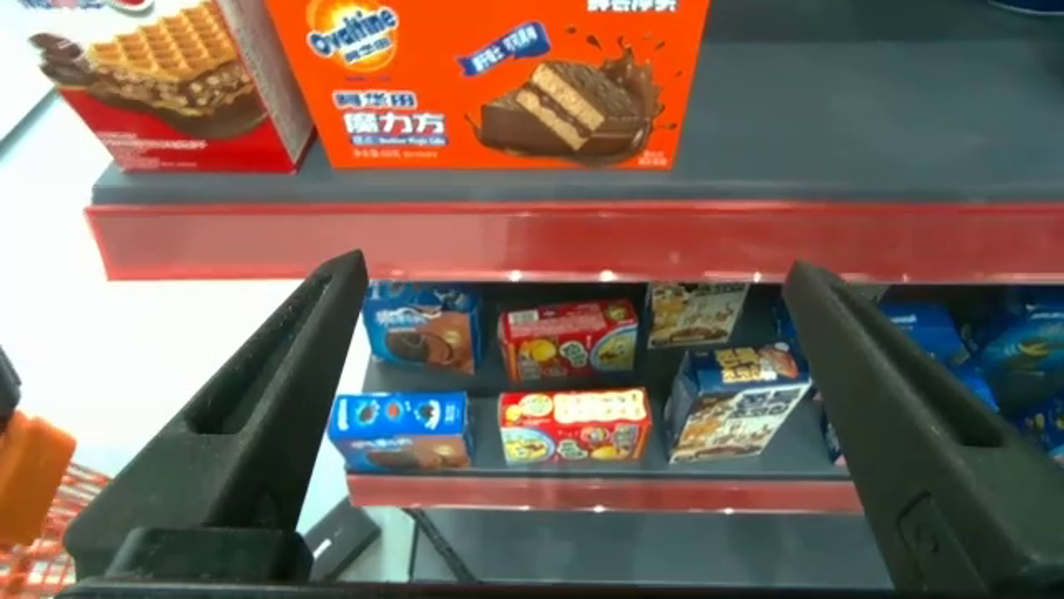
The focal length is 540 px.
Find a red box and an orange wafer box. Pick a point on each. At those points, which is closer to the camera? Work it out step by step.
Red box: at (559, 425), depth: about 56.9 cm
Orange wafer box: at (482, 84), depth: about 25.7 cm
Compare the depths: 25.7 < 56.9
Closer: orange wafer box
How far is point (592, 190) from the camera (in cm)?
28.7
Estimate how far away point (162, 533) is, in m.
0.07
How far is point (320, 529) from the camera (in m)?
1.05
